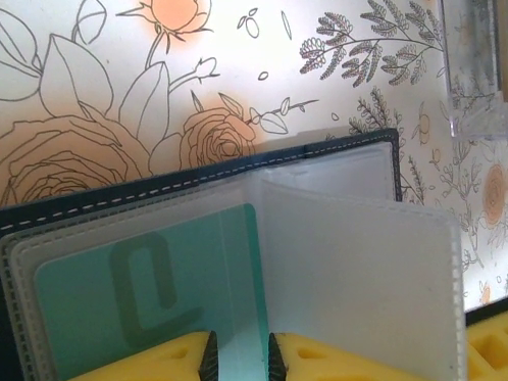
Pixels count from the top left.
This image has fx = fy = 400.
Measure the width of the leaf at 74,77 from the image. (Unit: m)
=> 0.013 metres
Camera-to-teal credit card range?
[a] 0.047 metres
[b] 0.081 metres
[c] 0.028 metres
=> [b] 0.081 metres
